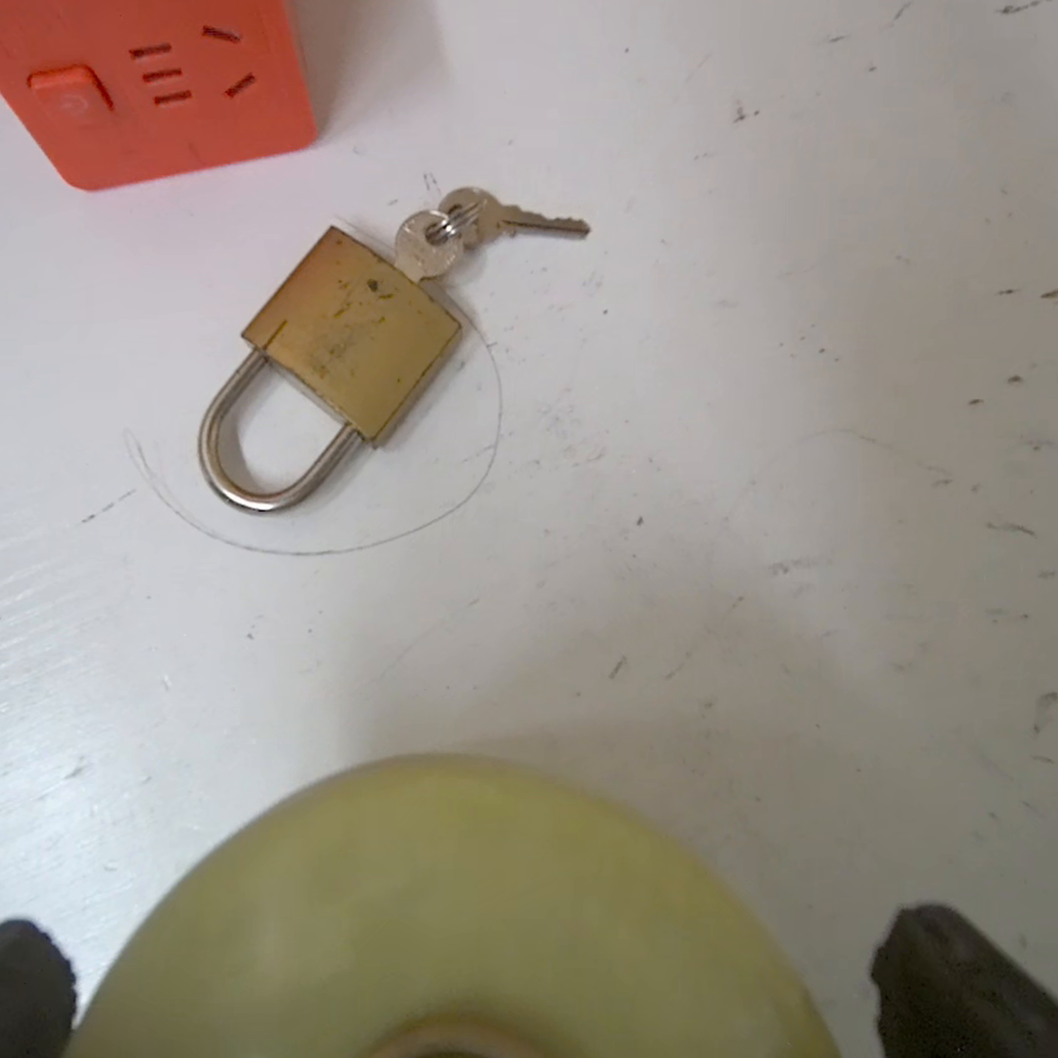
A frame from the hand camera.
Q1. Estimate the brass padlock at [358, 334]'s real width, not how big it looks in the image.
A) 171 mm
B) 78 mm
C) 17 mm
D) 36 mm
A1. D

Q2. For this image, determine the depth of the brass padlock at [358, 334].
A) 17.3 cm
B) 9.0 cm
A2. A

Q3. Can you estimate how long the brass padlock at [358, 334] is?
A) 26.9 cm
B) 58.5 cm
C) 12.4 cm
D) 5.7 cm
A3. D

